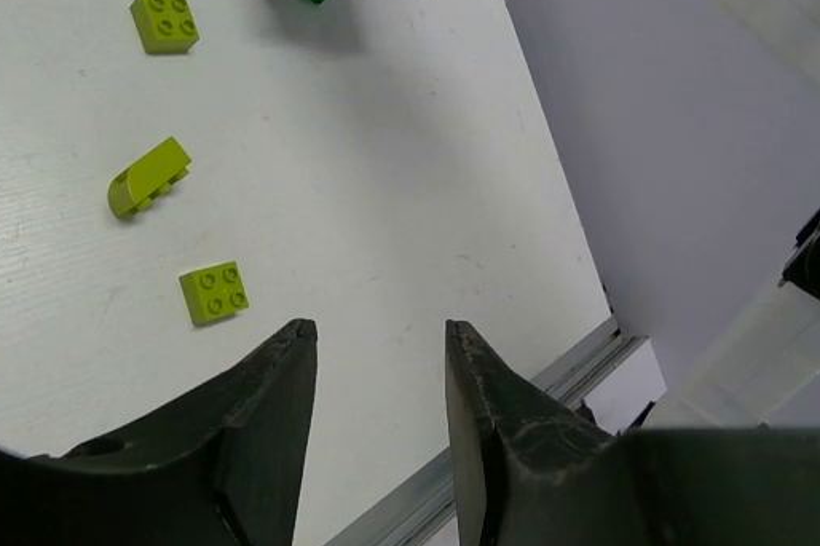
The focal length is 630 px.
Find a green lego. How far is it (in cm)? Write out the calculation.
Location: (163, 18)
Opposite edges: (139, 32), (190, 13)
Apparent size = sqrt((190 - 139)^2 + (32 - 13)^2) = 54 px
Real size: about 3.5 cm
Depth = focal length * real size / apparent size = 630 * 3.5 / 54 = 40.8 cm
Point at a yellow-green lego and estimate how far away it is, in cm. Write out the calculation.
Location: (149, 178)
Opposite edges: (110, 208), (184, 151)
Apparent size = sqrt((184 - 110)^2 + (208 - 151)^2) = 93 px
Real size: about 5.5 cm
Depth = focal length * real size / apparent size = 630 * 5.5 / 93 = 37.3 cm
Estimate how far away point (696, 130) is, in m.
0.700
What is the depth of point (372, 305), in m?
0.501
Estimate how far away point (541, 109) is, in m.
0.748
